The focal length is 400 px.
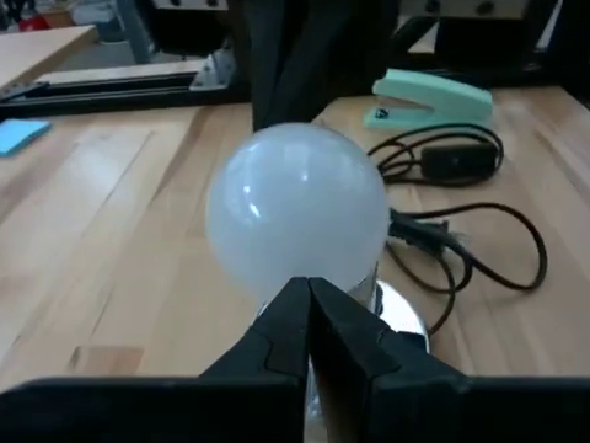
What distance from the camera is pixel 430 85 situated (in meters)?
0.392

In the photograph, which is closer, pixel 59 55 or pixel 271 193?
pixel 271 193

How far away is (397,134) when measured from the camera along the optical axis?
0.418m

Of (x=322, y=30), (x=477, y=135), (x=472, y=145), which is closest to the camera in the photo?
(x=322, y=30)

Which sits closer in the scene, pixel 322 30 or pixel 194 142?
pixel 322 30

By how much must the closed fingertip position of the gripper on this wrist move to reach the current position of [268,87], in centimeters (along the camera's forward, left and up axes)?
(3.6, 1.3, 6.9)

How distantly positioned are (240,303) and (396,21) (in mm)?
183

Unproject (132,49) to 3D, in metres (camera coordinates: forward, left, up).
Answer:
(2.218, 0.930, 0.978)

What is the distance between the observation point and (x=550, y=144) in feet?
1.259

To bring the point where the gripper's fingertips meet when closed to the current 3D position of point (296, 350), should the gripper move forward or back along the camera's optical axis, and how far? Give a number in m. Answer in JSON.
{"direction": "back", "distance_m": 0.045}

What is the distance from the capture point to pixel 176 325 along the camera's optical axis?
24.9 cm

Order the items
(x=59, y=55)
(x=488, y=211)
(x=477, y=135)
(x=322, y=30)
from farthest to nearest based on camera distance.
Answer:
(x=59, y=55)
(x=477, y=135)
(x=488, y=211)
(x=322, y=30)

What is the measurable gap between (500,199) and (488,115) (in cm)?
10.9

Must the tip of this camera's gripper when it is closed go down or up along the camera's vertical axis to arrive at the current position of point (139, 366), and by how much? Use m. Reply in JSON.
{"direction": "down", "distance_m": 0.065}

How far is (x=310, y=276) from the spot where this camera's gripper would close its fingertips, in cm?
0.6

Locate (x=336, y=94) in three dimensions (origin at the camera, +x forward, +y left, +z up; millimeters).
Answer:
(174, -18, 55)

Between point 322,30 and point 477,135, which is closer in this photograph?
point 322,30

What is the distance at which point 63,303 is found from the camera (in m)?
0.268

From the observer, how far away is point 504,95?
0.470m

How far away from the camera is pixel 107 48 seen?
2.276m

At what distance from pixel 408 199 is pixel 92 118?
412 mm

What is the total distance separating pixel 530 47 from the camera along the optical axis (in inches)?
6.76

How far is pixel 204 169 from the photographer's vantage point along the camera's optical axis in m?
0.390

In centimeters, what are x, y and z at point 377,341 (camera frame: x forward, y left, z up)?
(6.9, -1.4, -2.1)

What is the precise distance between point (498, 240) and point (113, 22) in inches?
98.39

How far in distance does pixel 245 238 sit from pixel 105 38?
2603 millimetres

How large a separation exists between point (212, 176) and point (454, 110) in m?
0.245
